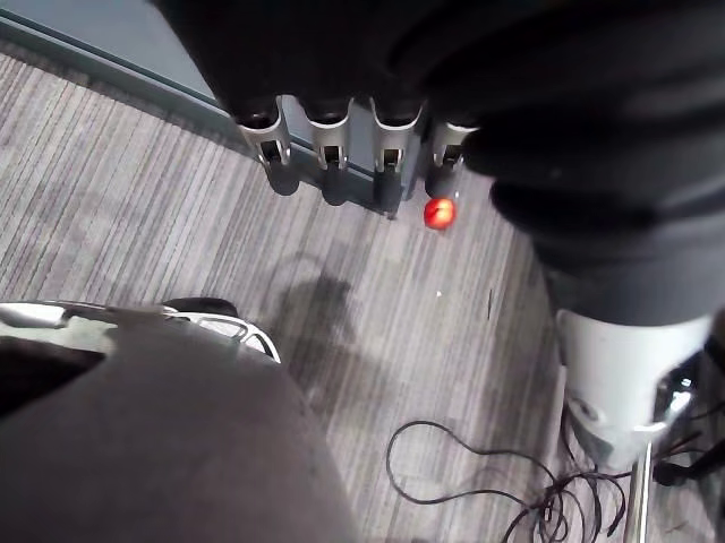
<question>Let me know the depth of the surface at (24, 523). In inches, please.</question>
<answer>2.6 inches</answer>
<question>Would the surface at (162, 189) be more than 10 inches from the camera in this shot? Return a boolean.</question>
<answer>true</answer>
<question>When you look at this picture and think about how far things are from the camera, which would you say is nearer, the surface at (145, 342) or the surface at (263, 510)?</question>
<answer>the surface at (263, 510)</answer>
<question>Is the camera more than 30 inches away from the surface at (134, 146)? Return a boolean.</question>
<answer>false</answer>
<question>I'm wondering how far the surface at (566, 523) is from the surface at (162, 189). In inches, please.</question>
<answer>40.9 inches</answer>
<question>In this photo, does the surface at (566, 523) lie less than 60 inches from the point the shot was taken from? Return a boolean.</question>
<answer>true</answer>
